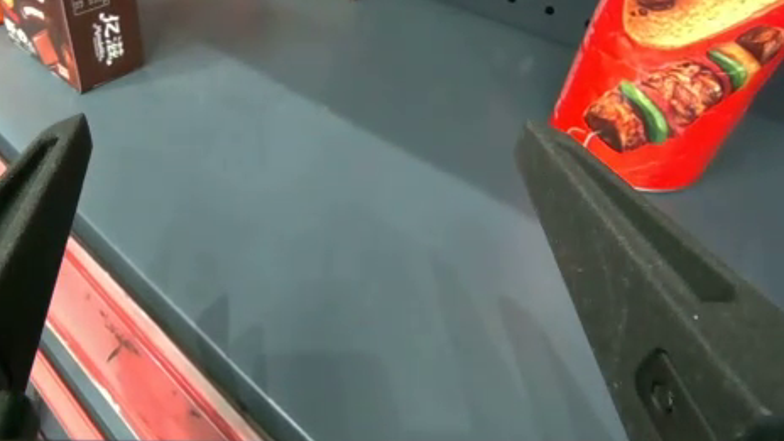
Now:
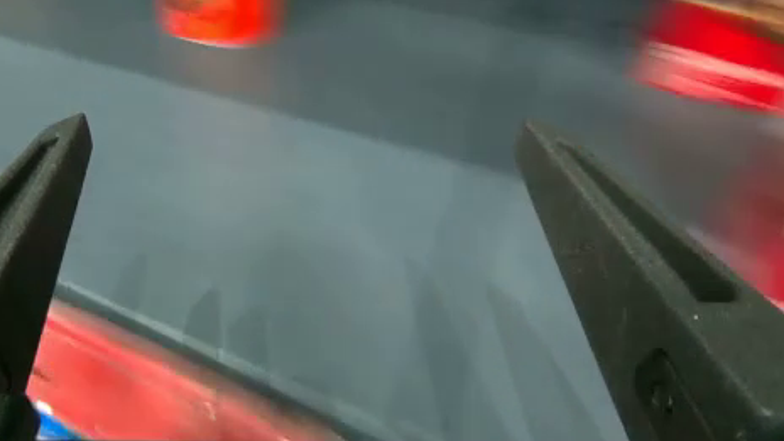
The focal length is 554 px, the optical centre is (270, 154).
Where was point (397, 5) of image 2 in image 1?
out of view
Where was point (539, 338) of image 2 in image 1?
out of view
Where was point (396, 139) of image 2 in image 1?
out of view
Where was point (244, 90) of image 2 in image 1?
hidden
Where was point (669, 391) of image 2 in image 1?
on the gripper
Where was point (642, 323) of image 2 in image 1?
on the gripper
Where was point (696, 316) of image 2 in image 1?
on the gripper
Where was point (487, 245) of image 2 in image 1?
out of view
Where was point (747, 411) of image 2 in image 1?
on the gripper
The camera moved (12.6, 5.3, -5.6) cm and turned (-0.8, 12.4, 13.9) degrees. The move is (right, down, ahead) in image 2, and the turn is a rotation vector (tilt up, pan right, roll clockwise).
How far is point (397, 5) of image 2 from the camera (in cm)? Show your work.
Match in image 1: out of view, so can't triangulate
Depth by eye ≈ 36.1 cm
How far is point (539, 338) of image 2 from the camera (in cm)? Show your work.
Match in image 1: out of view, so can't triangulate
Depth by eye ≈ 17.7 cm
